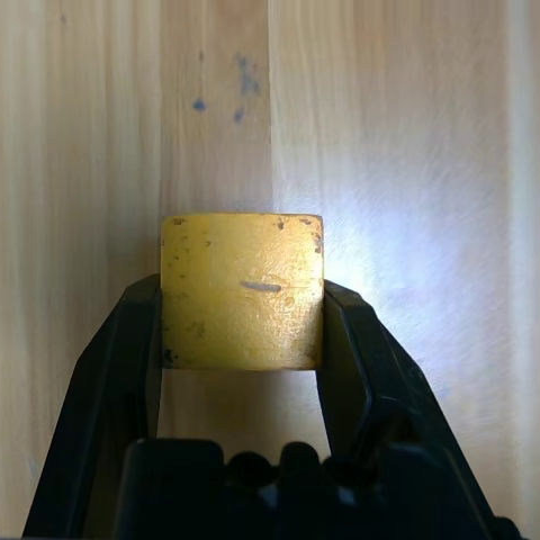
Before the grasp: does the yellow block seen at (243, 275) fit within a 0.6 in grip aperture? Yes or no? No.
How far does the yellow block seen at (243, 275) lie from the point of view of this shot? Somewhere near 10.6 cm.
